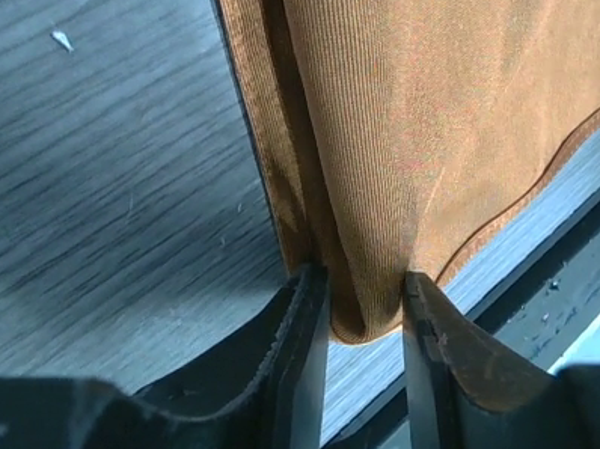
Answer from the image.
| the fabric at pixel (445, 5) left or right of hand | Right. |
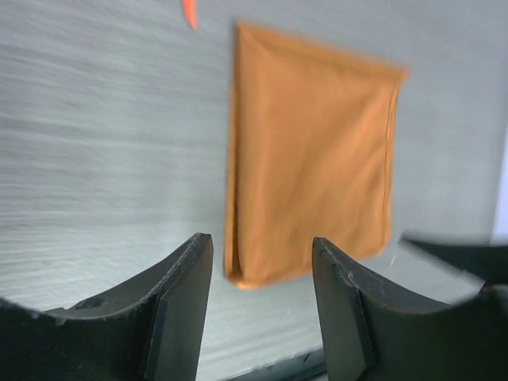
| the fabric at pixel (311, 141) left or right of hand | Right. |
